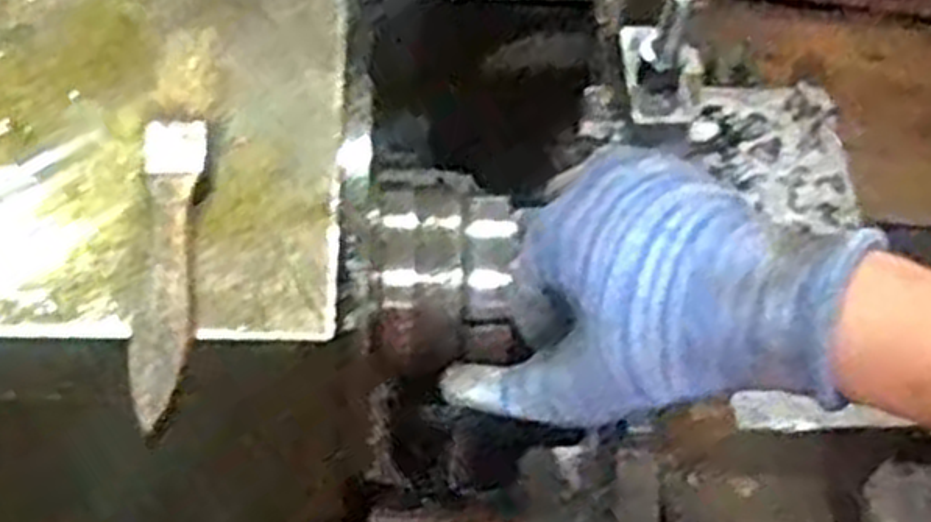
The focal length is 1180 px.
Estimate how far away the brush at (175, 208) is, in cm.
36.9
